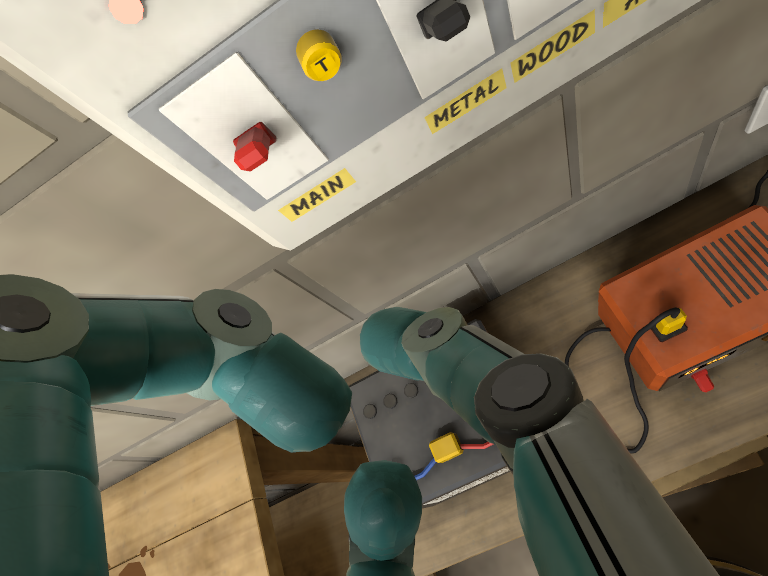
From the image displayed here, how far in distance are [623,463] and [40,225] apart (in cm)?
42.4

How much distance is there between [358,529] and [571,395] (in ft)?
0.191

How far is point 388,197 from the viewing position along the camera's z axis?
487mm

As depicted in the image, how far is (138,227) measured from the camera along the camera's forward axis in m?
0.396

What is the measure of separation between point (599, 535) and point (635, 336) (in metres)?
0.548

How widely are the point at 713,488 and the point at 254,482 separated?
3.897 feet

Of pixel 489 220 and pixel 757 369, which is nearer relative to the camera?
pixel 489 220

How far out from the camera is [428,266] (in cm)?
63.3

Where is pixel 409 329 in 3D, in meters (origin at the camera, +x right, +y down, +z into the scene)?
(0.006, 0.010, 0.117)

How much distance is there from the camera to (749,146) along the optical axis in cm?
67.3

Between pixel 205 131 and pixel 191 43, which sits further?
pixel 205 131

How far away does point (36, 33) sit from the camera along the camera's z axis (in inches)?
6.79

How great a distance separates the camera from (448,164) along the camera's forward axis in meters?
0.475

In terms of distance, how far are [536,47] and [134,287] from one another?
0.404m

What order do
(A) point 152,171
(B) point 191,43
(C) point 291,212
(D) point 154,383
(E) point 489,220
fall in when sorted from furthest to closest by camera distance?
(E) point 489,220 → (A) point 152,171 → (C) point 291,212 → (B) point 191,43 → (D) point 154,383

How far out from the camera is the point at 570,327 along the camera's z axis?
74.3 cm

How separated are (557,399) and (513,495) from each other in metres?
0.702

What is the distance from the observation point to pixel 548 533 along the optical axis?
60mm

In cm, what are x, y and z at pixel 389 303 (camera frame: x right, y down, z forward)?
(0.8, 2.3, 68.9)

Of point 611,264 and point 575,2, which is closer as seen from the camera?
point 575,2

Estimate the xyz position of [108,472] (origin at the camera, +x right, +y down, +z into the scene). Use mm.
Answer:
(-494, 331, 844)

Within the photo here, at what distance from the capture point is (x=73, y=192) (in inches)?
13.64

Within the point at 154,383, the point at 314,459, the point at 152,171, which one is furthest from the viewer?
the point at 314,459
